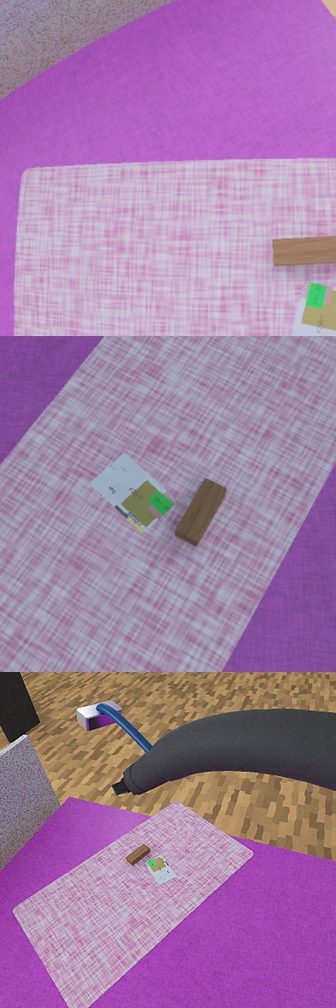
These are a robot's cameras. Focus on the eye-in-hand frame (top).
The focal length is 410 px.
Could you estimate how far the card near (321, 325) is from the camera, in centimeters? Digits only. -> 36
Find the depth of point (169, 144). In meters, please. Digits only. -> 0.45
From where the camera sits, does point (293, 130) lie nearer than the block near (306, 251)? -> No
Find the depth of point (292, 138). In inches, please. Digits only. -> 16
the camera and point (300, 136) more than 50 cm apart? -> No
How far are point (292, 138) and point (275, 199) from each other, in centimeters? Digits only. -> 7
